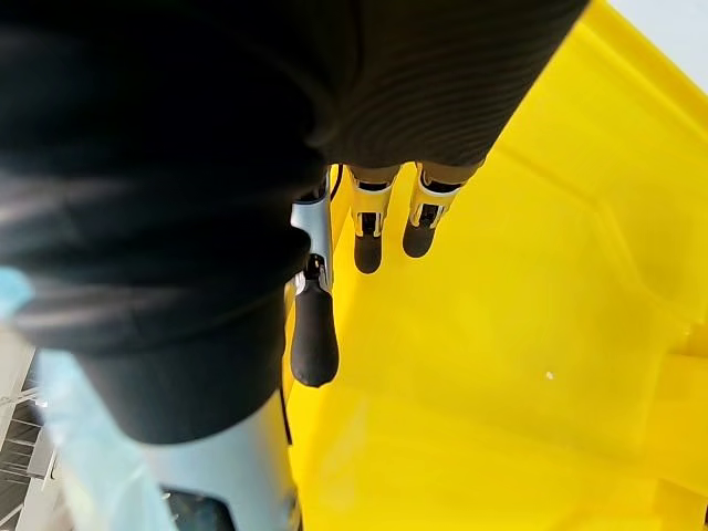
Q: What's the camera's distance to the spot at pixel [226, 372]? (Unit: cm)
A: approx. 5.5 cm
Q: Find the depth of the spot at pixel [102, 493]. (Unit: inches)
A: approx. 2.9 in
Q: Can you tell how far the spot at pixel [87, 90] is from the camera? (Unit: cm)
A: approx. 3.6 cm
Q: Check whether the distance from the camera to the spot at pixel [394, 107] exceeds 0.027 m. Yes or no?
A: yes
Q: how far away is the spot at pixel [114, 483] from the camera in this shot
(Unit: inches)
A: approx. 2.8 in
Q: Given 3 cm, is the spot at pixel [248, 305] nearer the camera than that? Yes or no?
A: no
